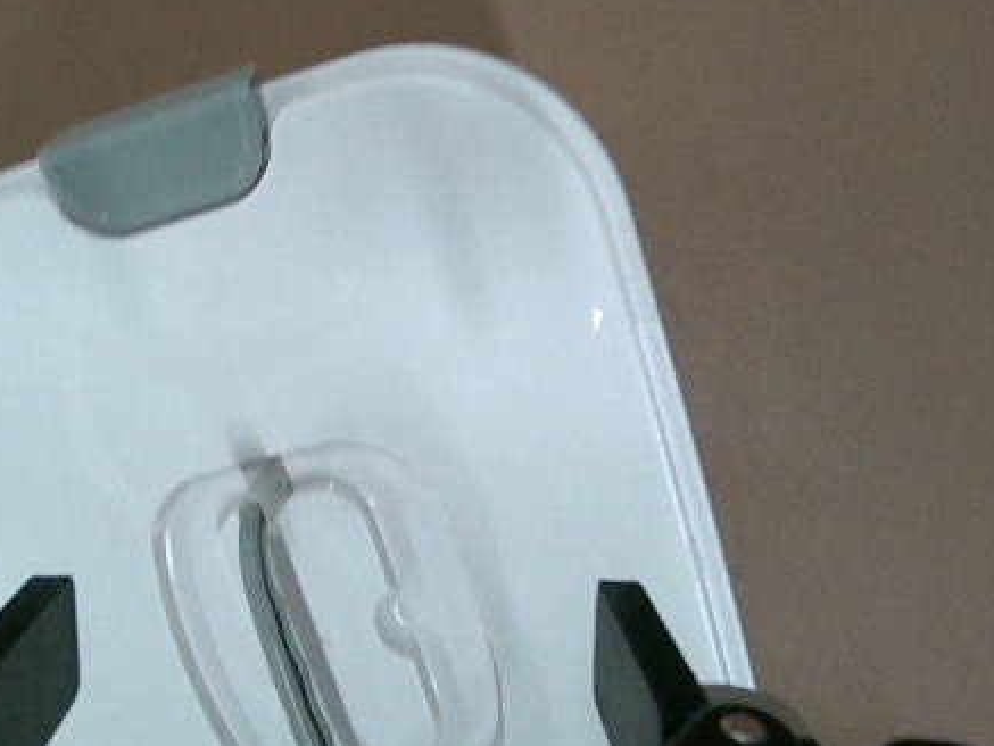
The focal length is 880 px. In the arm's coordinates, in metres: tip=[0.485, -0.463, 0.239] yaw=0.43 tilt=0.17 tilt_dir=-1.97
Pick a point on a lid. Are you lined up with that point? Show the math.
Lid: at (351, 408)
Where the gripper would land: (392, 454)
Gap right in the picture ≈ -0.012 m
Gap up in the picture ≈ 0.013 m
Picture right, in the arm's axes = (cos(yaw), sin(yaw)) = (cos(0.43), sin(0.43)) = (0.909, 0.417)
Picture up, in the arm's axes = (-sin(yaw), cos(yaw)) = (-0.417, 0.909)
Move = gap right × picture right + gap up × picture up = -0.012 × (0.909, 0.417) + 0.013 × (-0.417, 0.909) = (-0.016, 0.007) m
New position = tip + move = (0.485, -0.463) + (-0.016, 0.007) = (0.469, -0.456) m
Length of the move = √((-0.016)² + 0.007²) = 0.017 m
Lined up (within 0.02 m)? 0.017 < 0.02, so yes
